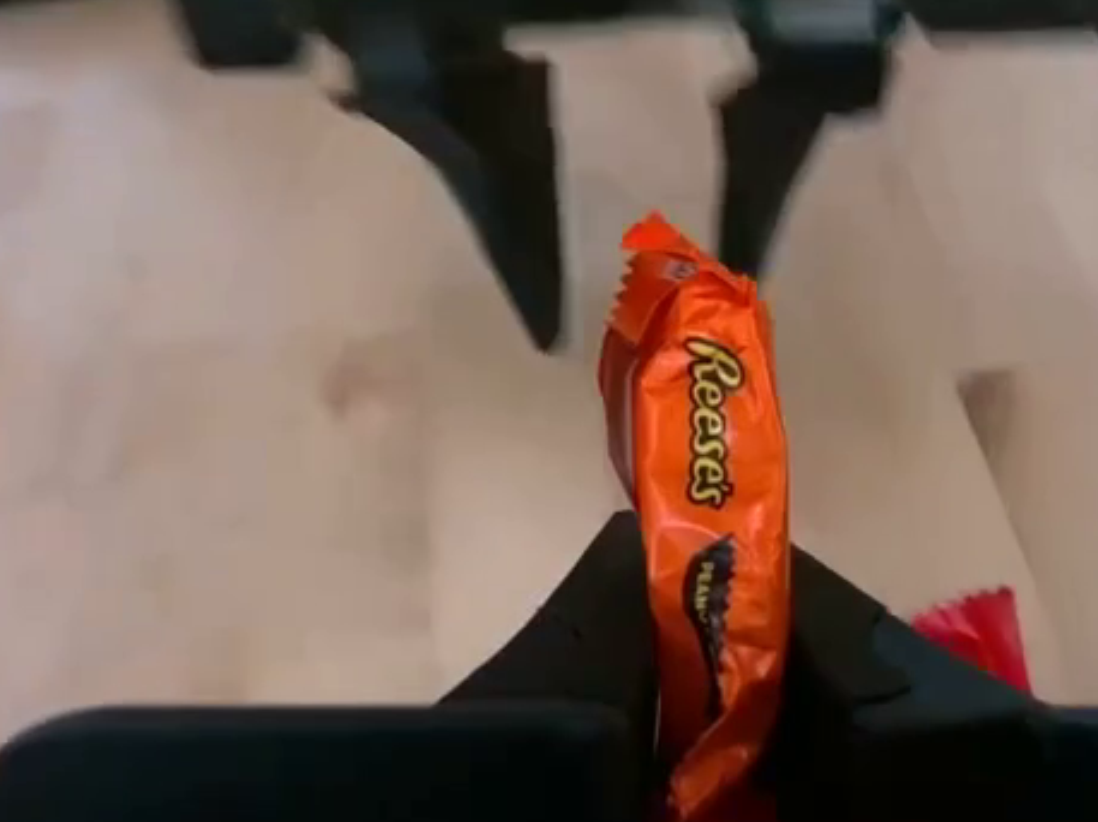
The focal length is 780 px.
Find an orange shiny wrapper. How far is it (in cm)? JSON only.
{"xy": [688, 378], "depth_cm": 8.3}
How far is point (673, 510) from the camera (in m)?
0.076
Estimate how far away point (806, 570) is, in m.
0.083
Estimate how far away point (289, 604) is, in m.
0.201
